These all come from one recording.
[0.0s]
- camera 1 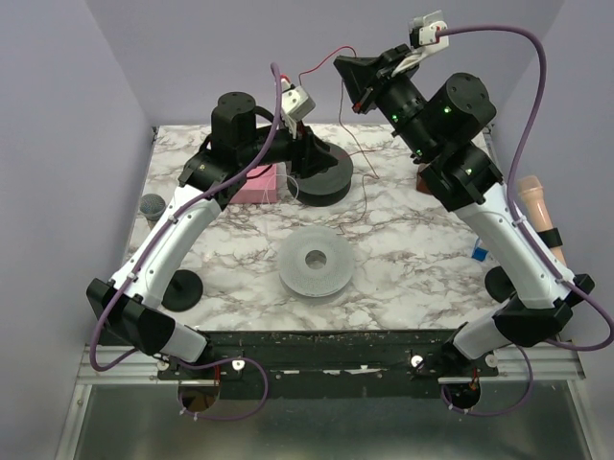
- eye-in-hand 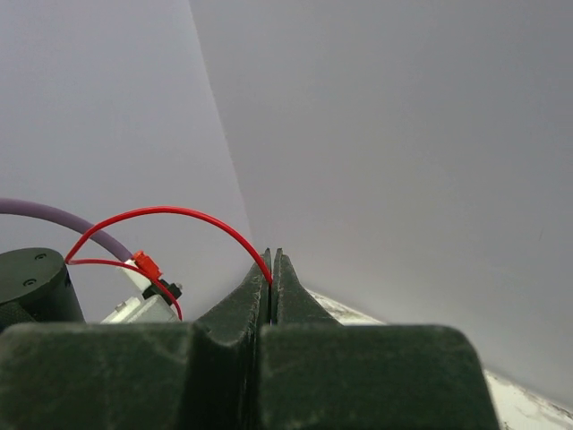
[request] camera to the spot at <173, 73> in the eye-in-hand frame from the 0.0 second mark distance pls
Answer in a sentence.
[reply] The spot at <173, 73> in the eye-in-hand frame from the 0.0 second mark is at a depth of 72.4 cm.
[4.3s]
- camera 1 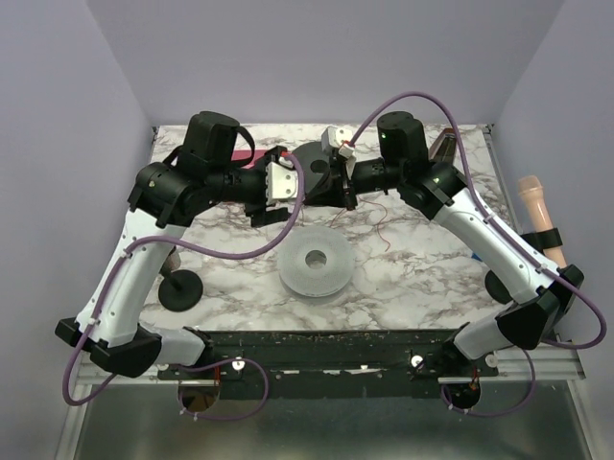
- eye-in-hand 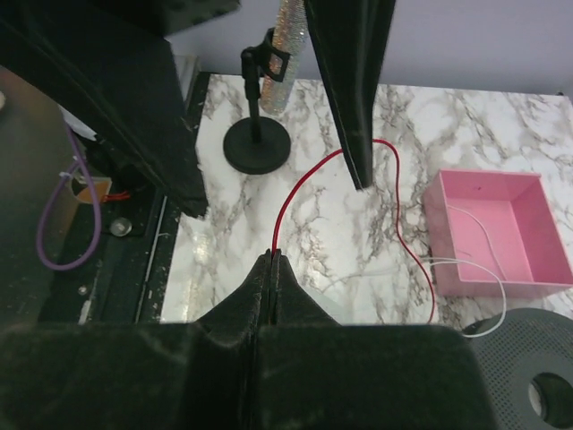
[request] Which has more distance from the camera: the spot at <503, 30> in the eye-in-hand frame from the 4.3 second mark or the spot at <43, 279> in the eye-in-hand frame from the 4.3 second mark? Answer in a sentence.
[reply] Looking at the spot at <43, 279> in the eye-in-hand frame from the 4.3 second mark and the spot at <503, 30> in the eye-in-hand frame from the 4.3 second mark, the one further back is the spot at <503, 30> in the eye-in-hand frame from the 4.3 second mark.
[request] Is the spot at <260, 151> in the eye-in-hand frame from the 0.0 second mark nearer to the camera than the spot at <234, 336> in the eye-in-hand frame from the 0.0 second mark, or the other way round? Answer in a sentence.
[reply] Between the spot at <234, 336> in the eye-in-hand frame from the 0.0 second mark and the spot at <260, 151> in the eye-in-hand frame from the 0.0 second mark, the one more in the foreground is the spot at <234, 336> in the eye-in-hand frame from the 0.0 second mark.
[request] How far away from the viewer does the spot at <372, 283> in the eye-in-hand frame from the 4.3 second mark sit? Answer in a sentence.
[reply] The camera sees the spot at <372, 283> in the eye-in-hand frame from the 4.3 second mark at a depth of 50.2 cm.
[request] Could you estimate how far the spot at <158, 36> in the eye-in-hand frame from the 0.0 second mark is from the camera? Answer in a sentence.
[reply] The camera depth at the spot at <158, 36> in the eye-in-hand frame from the 0.0 second mark is 68.4 cm.
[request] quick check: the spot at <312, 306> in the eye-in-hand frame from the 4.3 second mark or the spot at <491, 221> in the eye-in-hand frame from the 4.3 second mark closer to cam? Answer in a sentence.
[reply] Between the spot at <312, 306> in the eye-in-hand frame from the 4.3 second mark and the spot at <491, 221> in the eye-in-hand frame from the 4.3 second mark, the lens is nearest to the spot at <312, 306> in the eye-in-hand frame from the 4.3 second mark.
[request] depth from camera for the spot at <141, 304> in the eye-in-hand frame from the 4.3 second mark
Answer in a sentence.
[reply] The spot at <141, 304> in the eye-in-hand frame from the 4.3 second mark lies at roughly 48.7 cm from the camera.
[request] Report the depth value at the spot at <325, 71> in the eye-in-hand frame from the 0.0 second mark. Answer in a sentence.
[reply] Measured from the camera, the spot at <325, 71> in the eye-in-hand frame from the 0.0 second mark is 61.3 cm away.
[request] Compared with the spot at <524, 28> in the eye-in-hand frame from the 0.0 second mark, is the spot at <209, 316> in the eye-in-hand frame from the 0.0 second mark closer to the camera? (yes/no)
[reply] yes
